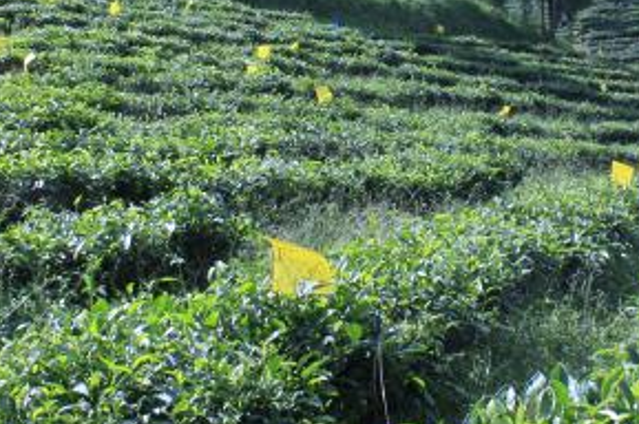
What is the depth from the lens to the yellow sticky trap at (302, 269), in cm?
520.7
